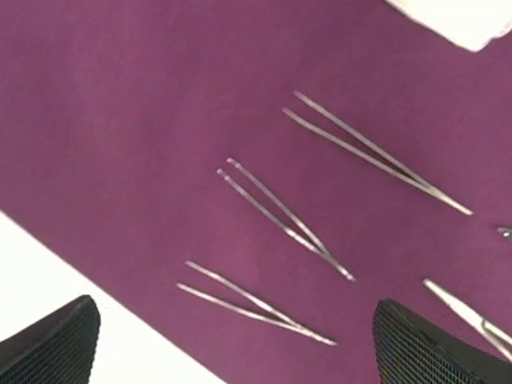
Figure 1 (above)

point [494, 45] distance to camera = 0.299 meters.
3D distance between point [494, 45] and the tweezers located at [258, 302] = 0.193 meters.
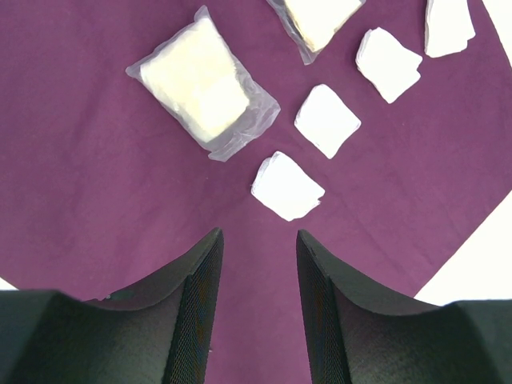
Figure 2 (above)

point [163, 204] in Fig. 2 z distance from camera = 0.323 meters.
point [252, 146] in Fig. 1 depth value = 0.312 meters.
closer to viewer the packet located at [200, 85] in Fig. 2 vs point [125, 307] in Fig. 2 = Point [125, 307] in Fig. 2.
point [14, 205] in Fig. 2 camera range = 0.283 meters.
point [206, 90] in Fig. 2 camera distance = 0.293 meters.
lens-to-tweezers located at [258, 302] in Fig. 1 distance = 0.324 meters.
